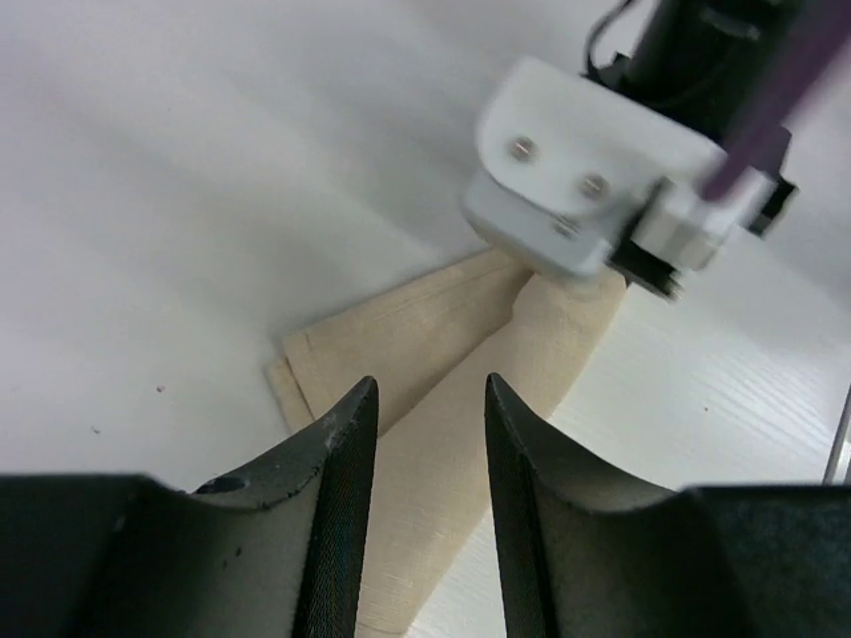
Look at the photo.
Question: Would the hand remain short of the napkin at (x=426, y=459) following a 0.4 inches forward move along its axis?
Answer: Yes

